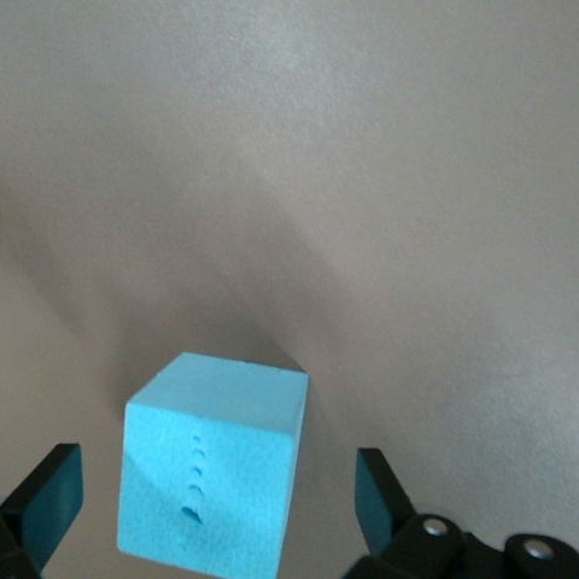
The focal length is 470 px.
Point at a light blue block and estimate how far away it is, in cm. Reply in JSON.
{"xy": [214, 427], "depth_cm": 15.5}
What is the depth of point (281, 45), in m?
0.188
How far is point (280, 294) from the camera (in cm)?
20.5
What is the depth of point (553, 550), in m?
0.094
